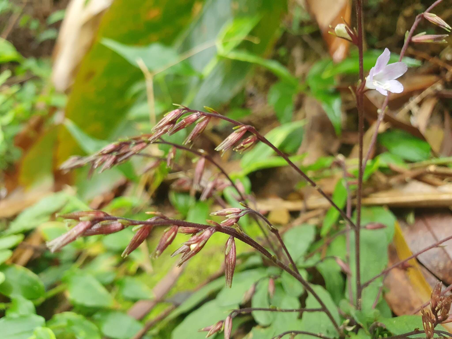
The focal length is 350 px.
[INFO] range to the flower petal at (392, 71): 0.106 m
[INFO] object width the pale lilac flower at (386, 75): 0.013 m
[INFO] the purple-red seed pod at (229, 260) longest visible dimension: 0.013 m
